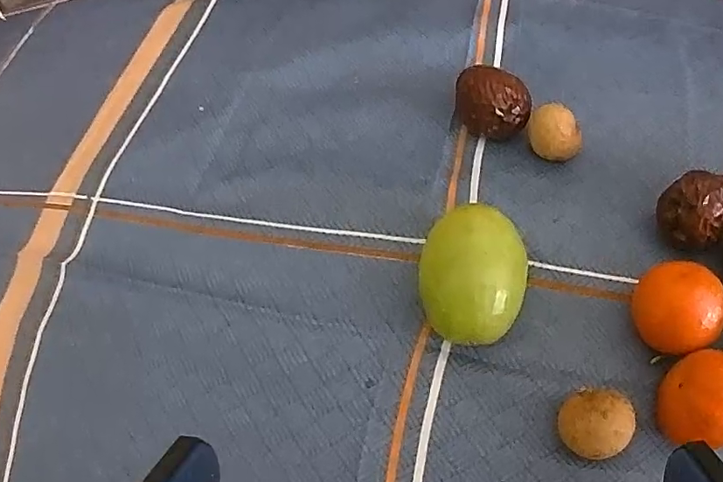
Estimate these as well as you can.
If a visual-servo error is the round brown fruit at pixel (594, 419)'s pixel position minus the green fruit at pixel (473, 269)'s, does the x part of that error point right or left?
right

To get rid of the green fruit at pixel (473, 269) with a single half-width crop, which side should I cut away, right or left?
right

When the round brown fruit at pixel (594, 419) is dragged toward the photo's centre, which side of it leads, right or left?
left

